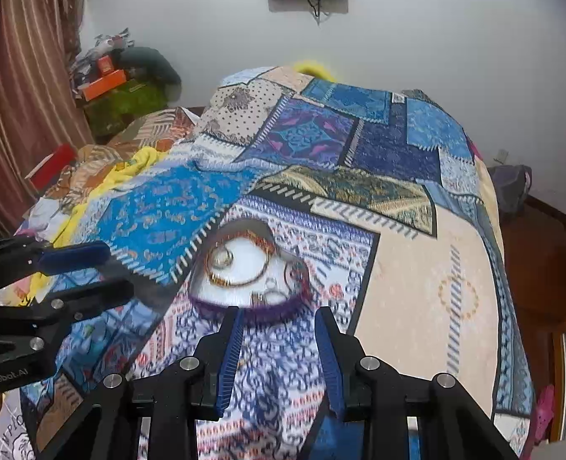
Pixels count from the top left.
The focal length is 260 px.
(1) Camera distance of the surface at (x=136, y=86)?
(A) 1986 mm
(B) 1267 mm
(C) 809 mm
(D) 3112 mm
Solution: (B)
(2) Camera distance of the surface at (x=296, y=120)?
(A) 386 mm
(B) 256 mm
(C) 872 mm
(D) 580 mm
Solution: (D)
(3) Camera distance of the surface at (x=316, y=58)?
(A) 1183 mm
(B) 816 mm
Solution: (A)
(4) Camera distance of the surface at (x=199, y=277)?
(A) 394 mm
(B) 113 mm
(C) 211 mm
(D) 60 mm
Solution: (C)
